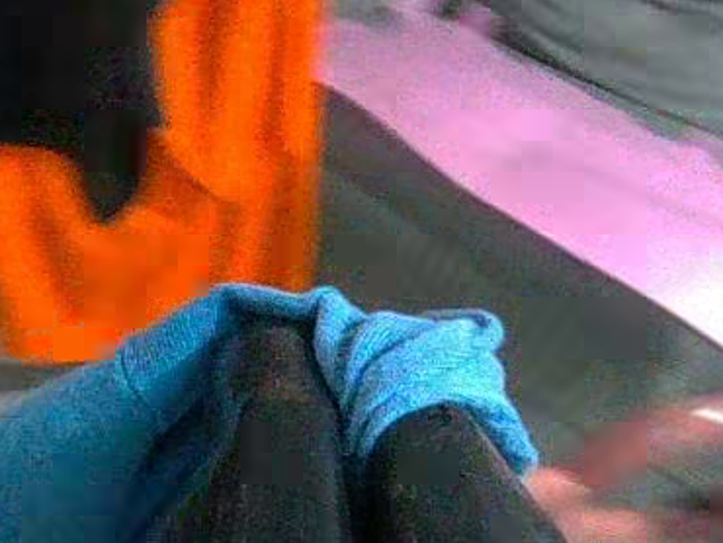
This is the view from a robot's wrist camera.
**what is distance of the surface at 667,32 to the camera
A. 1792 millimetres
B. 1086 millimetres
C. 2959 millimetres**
B. 1086 millimetres

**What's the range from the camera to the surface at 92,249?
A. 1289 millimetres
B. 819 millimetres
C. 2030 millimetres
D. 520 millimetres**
B. 819 millimetres

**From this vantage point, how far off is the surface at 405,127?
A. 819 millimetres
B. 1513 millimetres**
A. 819 millimetres

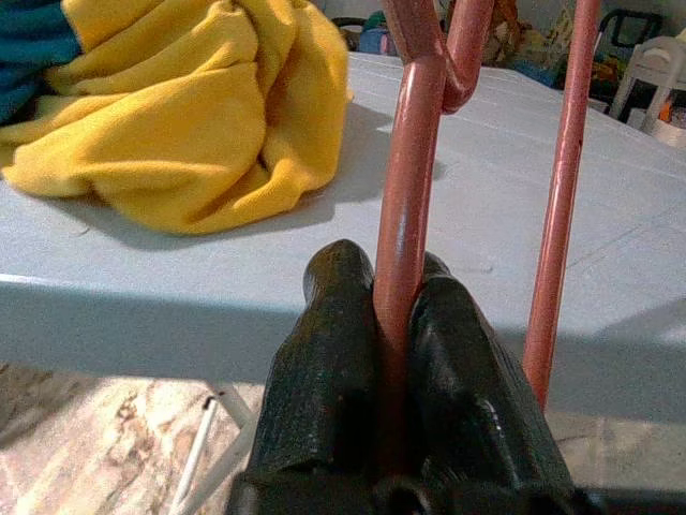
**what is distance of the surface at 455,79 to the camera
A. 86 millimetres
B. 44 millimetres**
A. 86 millimetres

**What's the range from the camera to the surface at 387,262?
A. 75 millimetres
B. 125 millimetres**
A. 75 millimetres

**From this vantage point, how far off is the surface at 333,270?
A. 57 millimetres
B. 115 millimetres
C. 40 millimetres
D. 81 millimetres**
D. 81 millimetres

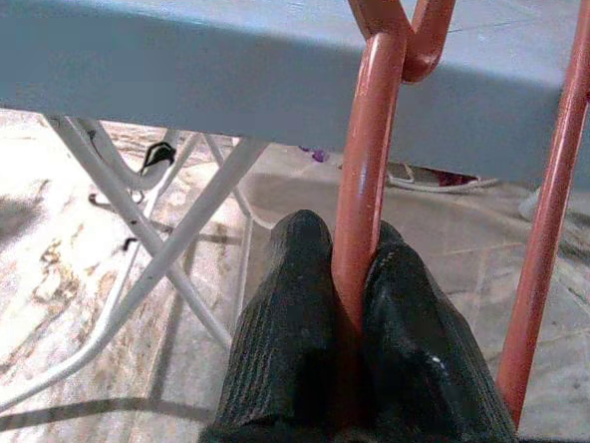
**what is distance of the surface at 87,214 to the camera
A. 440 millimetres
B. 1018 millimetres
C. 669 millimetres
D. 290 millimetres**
B. 1018 millimetres

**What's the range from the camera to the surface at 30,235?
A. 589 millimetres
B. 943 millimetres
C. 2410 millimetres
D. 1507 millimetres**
B. 943 millimetres

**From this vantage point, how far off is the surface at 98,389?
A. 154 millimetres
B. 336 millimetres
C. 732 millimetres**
C. 732 millimetres

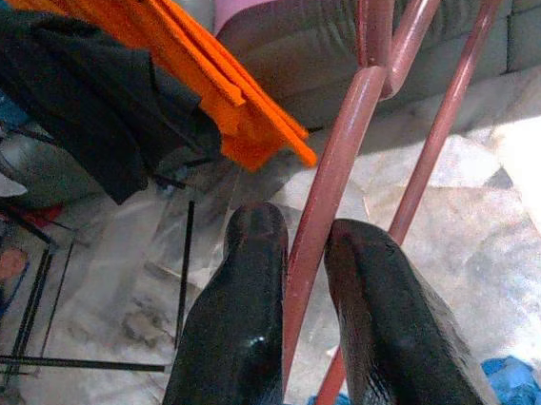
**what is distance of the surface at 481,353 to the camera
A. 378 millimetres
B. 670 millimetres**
B. 670 millimetres

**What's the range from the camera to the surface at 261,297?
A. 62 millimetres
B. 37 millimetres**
A. 62 millimetres

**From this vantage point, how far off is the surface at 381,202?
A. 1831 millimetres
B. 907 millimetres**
B. 907 millimetres

